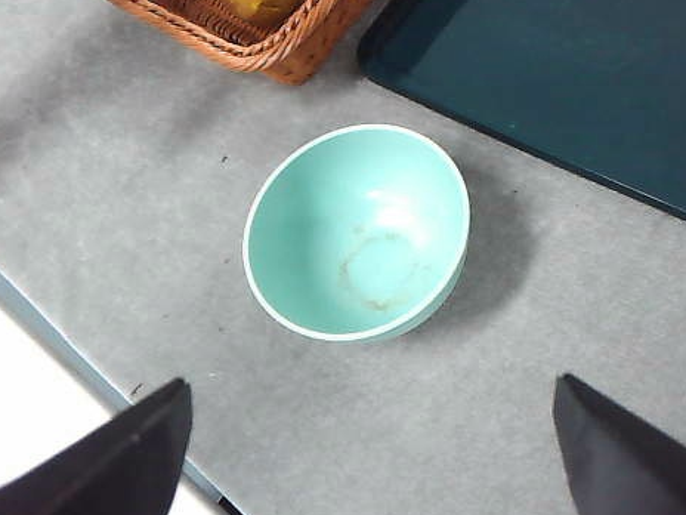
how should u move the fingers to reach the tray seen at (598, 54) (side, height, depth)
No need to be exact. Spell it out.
right five inches / up one inch / forward twelve inches
